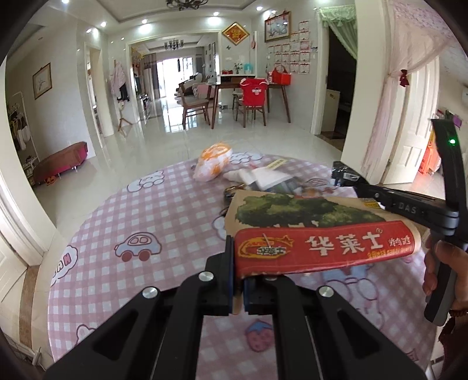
Considering only the image's vertical axis, the way the orange-and-white plastic bag seen at (212, 162) lies from the pink checked cloth seen at (146, 222) is up.
Measured against the orange-and-white plastic bag seen at (212, 162), the brown paper bag seen at (321, 233) falls to the right in the image.
For the pink checked cloth seen at (146, 222) to get to the brown paper bag seen at (321, 233), it must be dragged across the image to the right.
